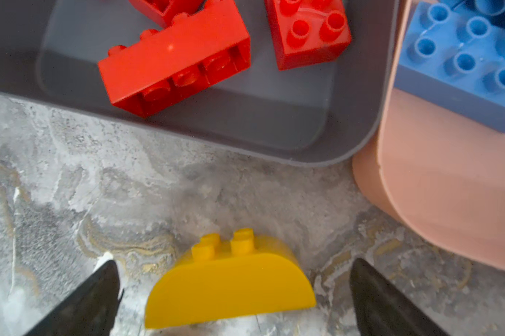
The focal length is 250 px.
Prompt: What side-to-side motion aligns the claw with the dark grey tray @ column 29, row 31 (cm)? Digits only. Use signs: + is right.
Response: -11.3

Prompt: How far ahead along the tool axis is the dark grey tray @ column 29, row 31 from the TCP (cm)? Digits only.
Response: 8.8

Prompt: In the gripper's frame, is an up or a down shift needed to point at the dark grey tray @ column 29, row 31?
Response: up

